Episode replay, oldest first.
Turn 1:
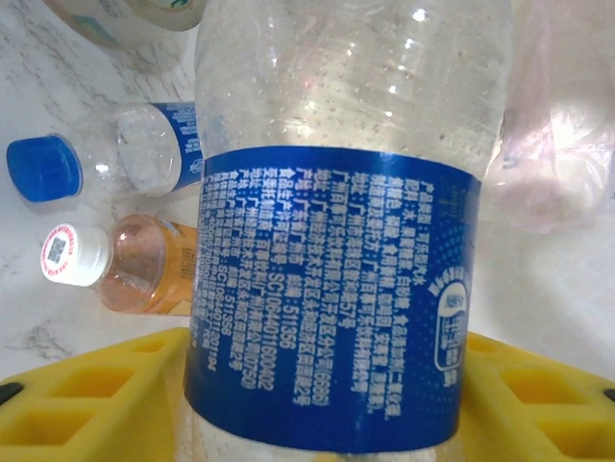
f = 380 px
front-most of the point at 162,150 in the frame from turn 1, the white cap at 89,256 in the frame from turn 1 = white cap at 89,256 in the frame from turn 1
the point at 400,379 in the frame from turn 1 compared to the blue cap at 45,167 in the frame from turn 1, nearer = point at 400,379 in the frame from turn 1
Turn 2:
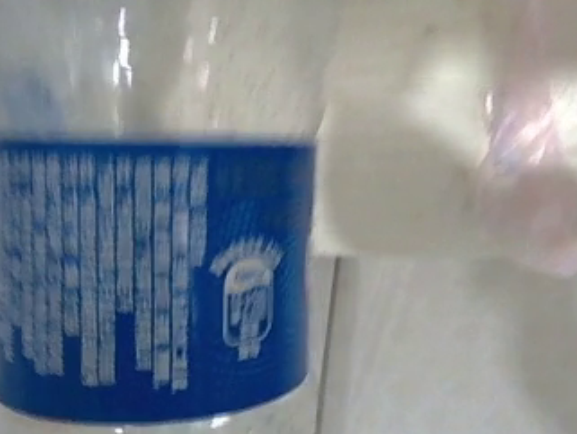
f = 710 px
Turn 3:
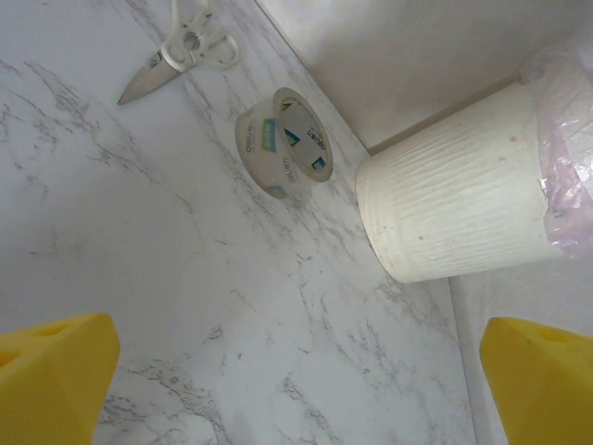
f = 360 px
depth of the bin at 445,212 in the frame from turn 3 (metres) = 0.467
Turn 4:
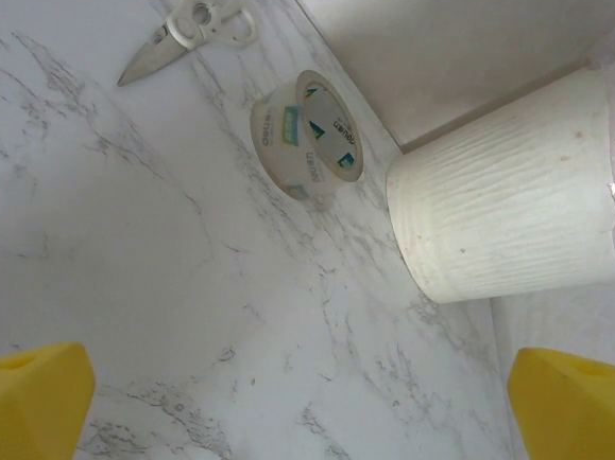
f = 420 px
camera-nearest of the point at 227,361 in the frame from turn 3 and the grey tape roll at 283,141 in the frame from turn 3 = point at 227,361 in the frame from turn 3
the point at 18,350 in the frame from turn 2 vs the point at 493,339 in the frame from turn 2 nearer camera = point at 18,350 in the frame from turn 2
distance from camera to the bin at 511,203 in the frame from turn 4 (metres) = 0.446
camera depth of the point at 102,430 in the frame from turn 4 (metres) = 0.179
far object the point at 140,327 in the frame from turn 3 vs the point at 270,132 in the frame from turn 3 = point at 270,132 in the frame from turn 3
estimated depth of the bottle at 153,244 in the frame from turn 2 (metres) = 0.095
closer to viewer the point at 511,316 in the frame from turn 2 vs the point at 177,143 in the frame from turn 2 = point at 177,143 in the frame from turn 2
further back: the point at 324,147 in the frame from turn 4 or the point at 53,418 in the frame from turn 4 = point at 324,147 in the frame from turn 4
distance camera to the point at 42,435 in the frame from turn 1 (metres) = 0.061
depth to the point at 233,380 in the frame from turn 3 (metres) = 0.256
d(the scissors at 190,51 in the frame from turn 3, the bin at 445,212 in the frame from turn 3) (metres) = 0.351
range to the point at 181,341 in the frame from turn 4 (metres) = 0.227
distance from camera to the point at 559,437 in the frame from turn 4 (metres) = 0.079
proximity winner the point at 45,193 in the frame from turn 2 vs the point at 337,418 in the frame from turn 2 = point at 45,193 in the frame from turn 2
